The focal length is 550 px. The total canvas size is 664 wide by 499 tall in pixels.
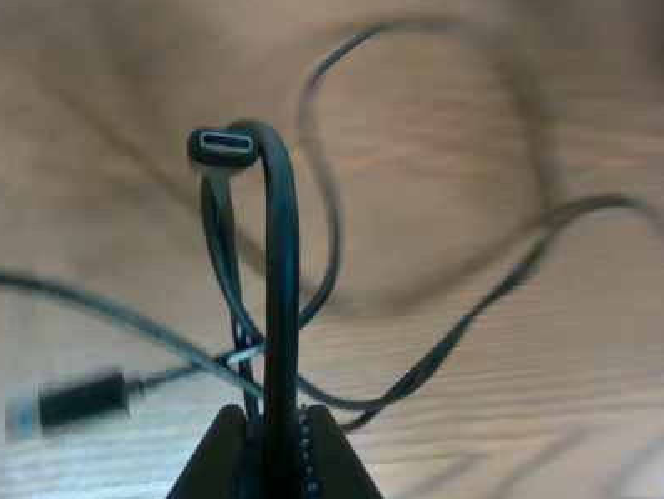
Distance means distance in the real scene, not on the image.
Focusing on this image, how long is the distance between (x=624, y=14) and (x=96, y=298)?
428 mm

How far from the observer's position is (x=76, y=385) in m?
0.274

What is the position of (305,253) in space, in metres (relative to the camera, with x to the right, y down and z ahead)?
(-0.017, 0.002, 0.324)

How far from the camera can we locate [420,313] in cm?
34.8

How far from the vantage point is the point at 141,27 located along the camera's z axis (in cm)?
30.0

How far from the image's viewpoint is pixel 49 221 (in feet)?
0.902

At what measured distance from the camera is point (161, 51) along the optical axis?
30.3cm

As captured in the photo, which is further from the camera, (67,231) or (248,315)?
(248,315)

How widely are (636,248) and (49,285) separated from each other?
39.4 centimetres

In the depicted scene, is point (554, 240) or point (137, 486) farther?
point (554, 240)

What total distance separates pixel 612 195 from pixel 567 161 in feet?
0.144

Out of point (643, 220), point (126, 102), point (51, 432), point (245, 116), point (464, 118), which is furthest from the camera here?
point (643, 220)

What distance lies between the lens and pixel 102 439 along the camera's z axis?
277mm

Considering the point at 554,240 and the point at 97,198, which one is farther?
the point at 554,240

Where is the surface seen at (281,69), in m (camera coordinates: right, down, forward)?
(-0.031, -0.110, 0.328)

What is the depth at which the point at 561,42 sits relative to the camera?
1.330 feet

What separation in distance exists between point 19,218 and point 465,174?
272 mm

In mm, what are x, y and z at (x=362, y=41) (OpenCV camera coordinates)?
(18, -133, 349)

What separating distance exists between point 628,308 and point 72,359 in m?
0.369

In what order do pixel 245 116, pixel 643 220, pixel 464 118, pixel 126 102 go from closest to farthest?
pixel 126 102, pixel 245 116, pixel 464 118, pixel 643 220

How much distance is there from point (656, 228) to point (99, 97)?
0.395 metres

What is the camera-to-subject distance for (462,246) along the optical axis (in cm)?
36.3

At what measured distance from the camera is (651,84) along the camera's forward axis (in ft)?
1.418
